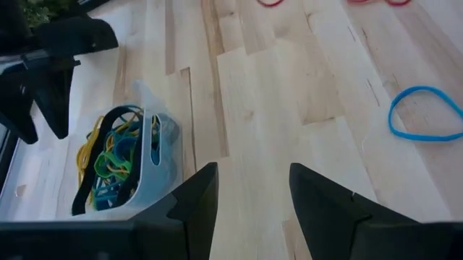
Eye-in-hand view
Is the bin near (134, 162) right of the gripper or left of it?
Left.
